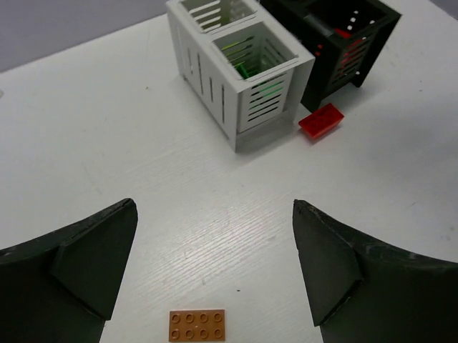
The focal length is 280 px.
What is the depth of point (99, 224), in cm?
10.5
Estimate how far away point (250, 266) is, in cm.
35.2
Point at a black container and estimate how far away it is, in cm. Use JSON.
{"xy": [340, 46], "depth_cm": 33.4}
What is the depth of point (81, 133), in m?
0.444
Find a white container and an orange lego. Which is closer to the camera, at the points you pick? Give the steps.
White container: pixel (245, 66), depth ≈ 40.8 cm
Orange lego: pixel (196, 325), depth ≈ 31.6 cm
Depths: 31.6 < 40.8
Closer: orange lego
